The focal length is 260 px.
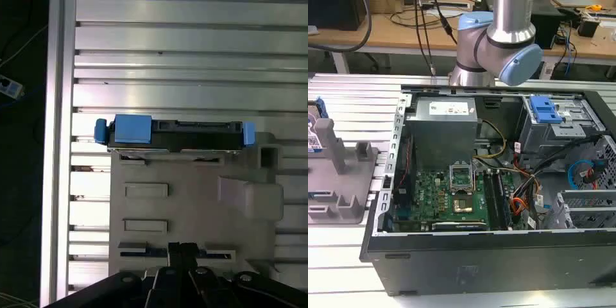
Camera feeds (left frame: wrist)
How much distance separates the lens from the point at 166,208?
1.085ft

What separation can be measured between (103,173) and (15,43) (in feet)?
3.884

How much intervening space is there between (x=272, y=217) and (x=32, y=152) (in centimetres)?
119.5

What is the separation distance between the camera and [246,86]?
343mm

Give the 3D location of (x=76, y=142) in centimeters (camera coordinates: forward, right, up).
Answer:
(35.0, -10.5, 1.6)

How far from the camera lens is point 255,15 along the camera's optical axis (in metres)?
0.347

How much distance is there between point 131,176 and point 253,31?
259 millimetres

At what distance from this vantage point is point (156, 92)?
34.8 cm

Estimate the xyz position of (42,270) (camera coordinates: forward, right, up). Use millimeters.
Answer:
(342, -149, -157)

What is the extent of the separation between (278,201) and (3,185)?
4.175 ft

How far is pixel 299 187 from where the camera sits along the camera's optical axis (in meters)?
0.333

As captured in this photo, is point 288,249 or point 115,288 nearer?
point 115,288

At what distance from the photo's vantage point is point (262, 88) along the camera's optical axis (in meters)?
0.342

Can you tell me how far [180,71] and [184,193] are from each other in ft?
0.545

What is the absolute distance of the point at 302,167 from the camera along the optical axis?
1.098 ft

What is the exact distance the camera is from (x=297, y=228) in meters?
0.332

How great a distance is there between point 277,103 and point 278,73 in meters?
0.042

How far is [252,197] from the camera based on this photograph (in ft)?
0.636

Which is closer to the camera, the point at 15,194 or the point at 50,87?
the point at 50,87

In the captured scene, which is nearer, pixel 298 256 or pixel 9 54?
pixel 298 256

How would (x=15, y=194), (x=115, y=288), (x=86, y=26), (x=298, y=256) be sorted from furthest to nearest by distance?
(x=15, y=194) > (x=86, y=26) > (x=298, y=256) > (x=115, y=288)

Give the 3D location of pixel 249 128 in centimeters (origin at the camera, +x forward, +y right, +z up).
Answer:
(17.7, 6.8, 1.8)

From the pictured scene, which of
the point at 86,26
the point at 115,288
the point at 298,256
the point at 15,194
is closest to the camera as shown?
the point at 115,288
